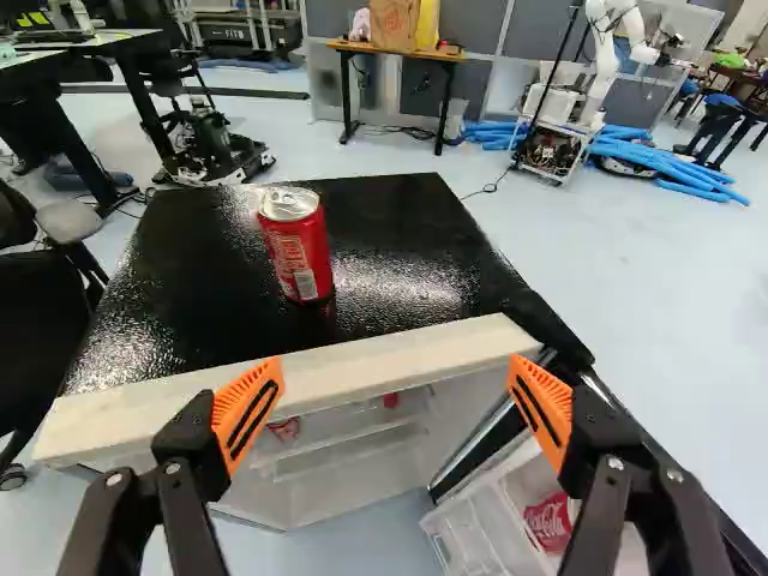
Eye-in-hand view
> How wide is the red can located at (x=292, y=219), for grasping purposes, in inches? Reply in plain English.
The real width of the red can located at (x=292, y=219) is roughly 2 inches.
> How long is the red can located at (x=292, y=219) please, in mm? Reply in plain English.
Lengthwise, the red can located at (x=292, y=219) comes in at around 113 millimeters.
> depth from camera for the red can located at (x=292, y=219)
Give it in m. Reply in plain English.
In camera coordinates, the red can located at (x=292, y=219) has a depth of 0.24 meters.
